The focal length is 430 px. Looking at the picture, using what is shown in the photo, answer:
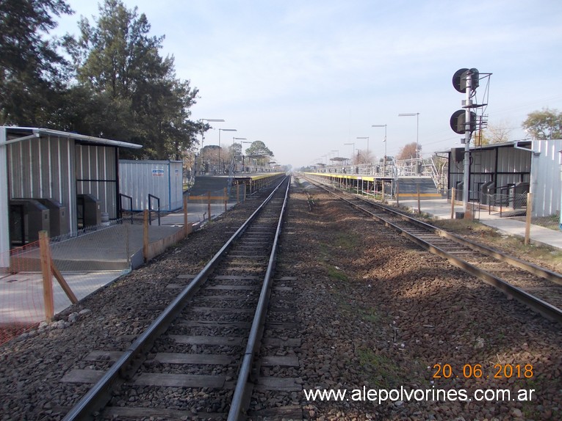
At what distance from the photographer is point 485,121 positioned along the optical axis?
1838 centimetres

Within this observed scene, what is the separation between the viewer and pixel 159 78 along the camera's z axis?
121 ft

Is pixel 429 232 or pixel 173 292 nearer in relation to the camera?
pixel 173 292

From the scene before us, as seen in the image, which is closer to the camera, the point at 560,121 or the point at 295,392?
the point at 295,392

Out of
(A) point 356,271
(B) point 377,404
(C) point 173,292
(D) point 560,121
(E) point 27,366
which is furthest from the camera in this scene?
(D) point 560,121

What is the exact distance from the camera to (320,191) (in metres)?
46.1

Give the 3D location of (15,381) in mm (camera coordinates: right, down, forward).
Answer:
(-2800, 1799, 4482)

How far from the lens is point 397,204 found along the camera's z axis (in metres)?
25.7

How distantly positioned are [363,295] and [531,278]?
3.63m

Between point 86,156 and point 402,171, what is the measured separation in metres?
34.9

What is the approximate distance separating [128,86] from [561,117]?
54.7m

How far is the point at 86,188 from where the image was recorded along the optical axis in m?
15.9

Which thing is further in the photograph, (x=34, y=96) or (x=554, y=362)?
(x=34, y=96)

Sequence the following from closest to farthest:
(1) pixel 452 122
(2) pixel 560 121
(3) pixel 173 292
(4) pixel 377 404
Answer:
(4) pixel 377 404, (3) pixel 173 292, (1) pixel 452 122, (2) pixel 560 121

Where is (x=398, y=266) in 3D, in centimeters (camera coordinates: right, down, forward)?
(262, 125, 949)

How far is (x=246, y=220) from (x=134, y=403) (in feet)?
47.0

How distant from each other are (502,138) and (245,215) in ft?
167

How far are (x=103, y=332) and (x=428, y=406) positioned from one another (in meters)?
4.15

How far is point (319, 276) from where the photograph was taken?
28.4 feet

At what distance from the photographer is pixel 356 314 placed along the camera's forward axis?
6.65 m

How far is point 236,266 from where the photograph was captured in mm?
9640

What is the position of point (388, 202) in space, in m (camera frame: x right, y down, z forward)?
(7.49, -0.59, 29.72)

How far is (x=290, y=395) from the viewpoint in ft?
13.4
